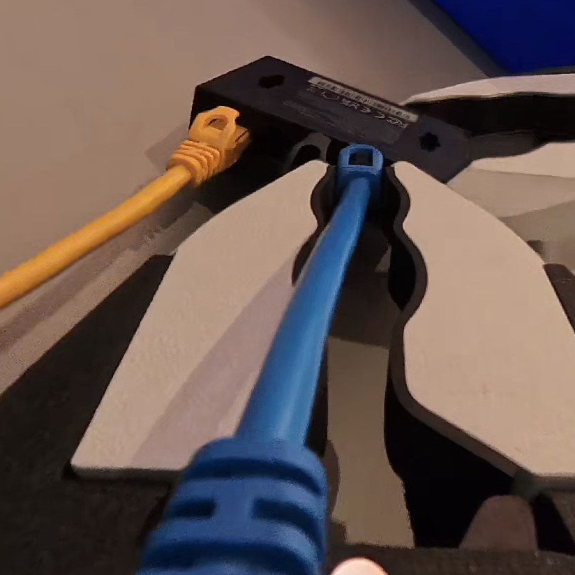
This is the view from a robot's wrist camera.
> Estimate the camera's range to the point at (211,571). In centimeters, please.
~5.7 centimetres
> How far does the camera sit from the point at (368,525)? In centimeters, please.
~16.5 centimetres
> How far off is the point at (112,224) from whoever took this picture? In centimeters, please.
~12.9 centimetres
> what depth is the point at (106,91) at
In centimeters, please.
~19.4 centimetres
> Which is the far one, the point at (393,277) or the point at (440,460)?
the point at (393,277)
> How far does the point at (562,258) lie from the point of view of this shot? In centimeters, please.
~14.5 centimetres
